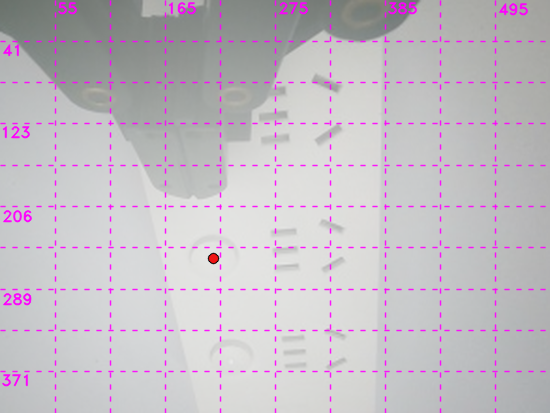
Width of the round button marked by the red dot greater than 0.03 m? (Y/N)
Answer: N
